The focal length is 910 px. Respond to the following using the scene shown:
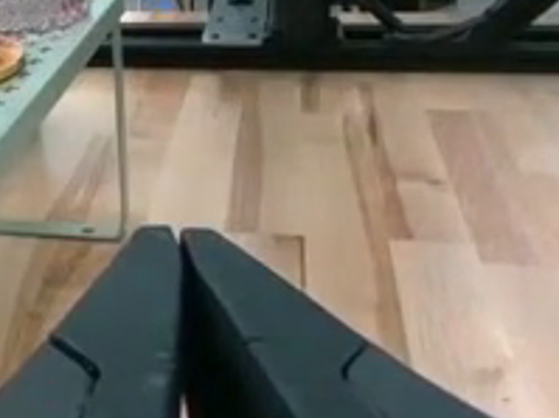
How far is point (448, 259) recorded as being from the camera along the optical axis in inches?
19.62

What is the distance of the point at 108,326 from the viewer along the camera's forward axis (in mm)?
78

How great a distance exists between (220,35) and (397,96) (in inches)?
6.02

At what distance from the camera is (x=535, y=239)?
1.688ft

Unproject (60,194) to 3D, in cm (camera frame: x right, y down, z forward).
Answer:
(-12.7, -0.8, 51.6)

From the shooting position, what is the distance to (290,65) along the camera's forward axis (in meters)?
0.73

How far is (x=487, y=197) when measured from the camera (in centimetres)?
54.8

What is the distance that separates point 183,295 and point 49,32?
0.34 m

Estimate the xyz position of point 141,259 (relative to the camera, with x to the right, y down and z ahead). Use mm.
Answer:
(-15, 5, 96)

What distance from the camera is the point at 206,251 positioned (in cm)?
9.8

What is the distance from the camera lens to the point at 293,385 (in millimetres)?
71

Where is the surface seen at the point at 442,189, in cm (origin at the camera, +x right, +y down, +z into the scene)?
(9.0, -1.3, 55.2)

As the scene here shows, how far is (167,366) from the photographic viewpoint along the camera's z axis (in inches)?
2.82

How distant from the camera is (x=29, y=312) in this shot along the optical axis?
1.371 feet
